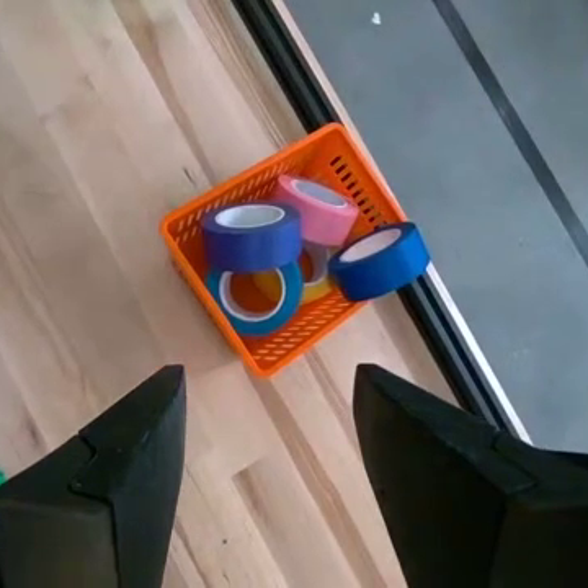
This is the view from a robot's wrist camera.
is the orange bin at (324, 157) left of the jaws
No.
What distance along the pointing axis separates the jaws from the orange bin at (324, 157)? Tell me briefly.
Approx. 29.1 cm.
From the end effector's own viewpoint, up or down to point at the orange bin at (324, 157)? Tell me briefly.
That's a move up.
